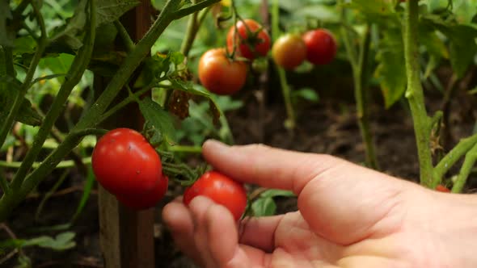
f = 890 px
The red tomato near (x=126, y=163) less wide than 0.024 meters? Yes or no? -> No
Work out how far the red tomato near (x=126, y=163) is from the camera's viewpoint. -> ~0.579 meters
